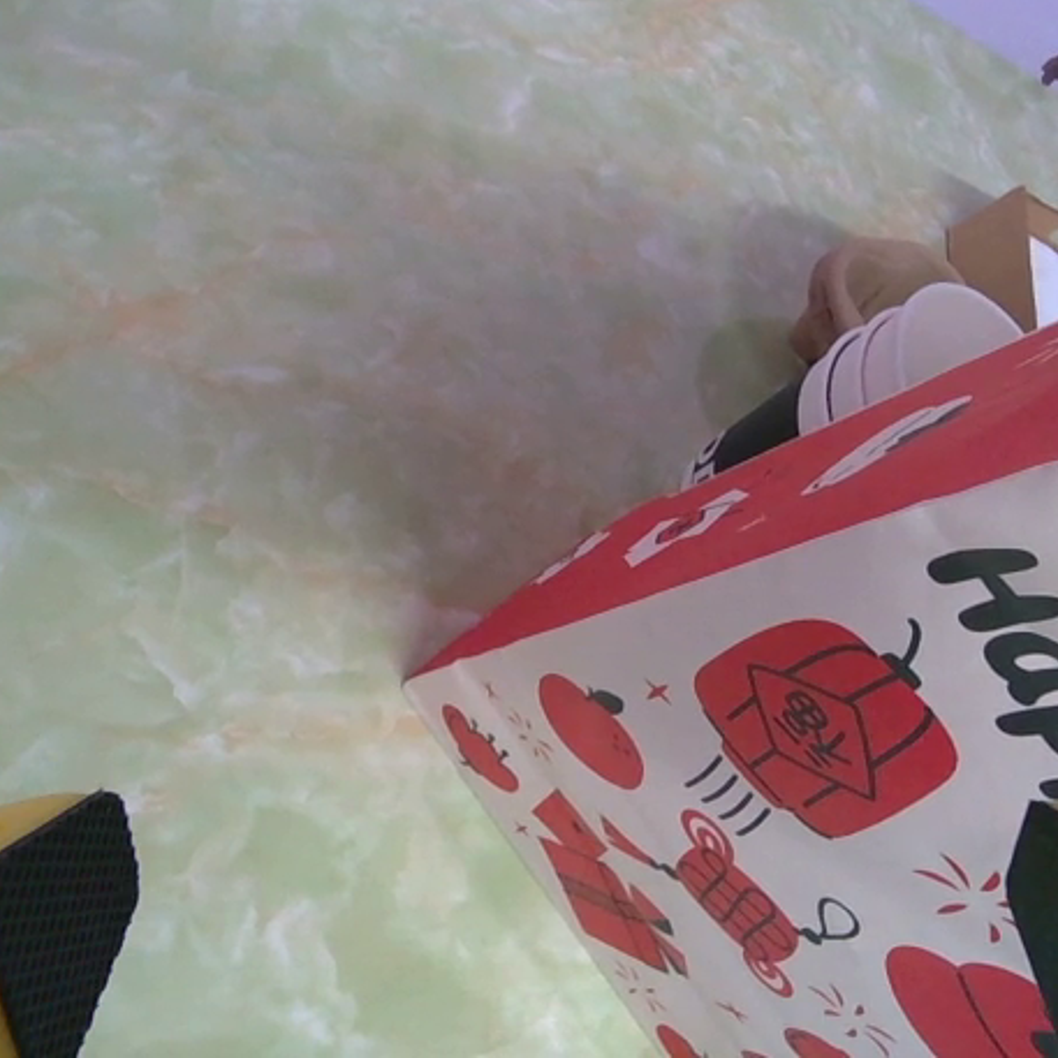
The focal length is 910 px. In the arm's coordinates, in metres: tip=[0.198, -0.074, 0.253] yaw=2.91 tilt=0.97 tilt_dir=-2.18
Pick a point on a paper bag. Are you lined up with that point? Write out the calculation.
Paper bag: at (760, 728)
Spot straight below the gripper: (217, 822)
Gap right in the picture ≈ 0.083 m
Gap up in the picture ≈ 0.020 m
Picture right, in the arm's axes = (cos(yaw), sin(yaw)) = (cos(2.91), sin(2.91)) = (-0.973, 0.230)
Picture up, in the arm's axes = (-sin(yaw), cos(yaw)) = (-0.230, -0.973)
Move = gap right × picture right + gap up × picture up = 0.083 × (-0.973, 0.230) + 0.020 × (-0.230, -0.973) = (-0.085, 0.000) m
New position = tip + move = (0.198, -0.074) + (-0.085, 0.000) = (0.113, -0.074) m
Length of the move = √((-0.085)² + 0.000²) = 0.085 m
Lined up (within 0.02 m)? 0.085 ≥ 0.02, so no
